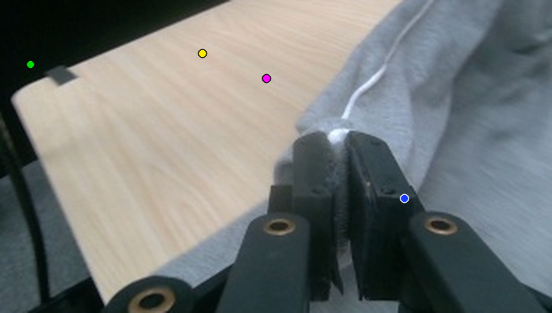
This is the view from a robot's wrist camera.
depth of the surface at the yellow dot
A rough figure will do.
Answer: 419 millimetres, roughly.
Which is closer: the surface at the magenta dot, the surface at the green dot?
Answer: The surface at the magenta dot, by the look of it.
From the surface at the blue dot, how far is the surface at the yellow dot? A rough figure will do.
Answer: Around 379 millimetres.
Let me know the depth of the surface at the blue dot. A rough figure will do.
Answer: 75 millimetres or so.
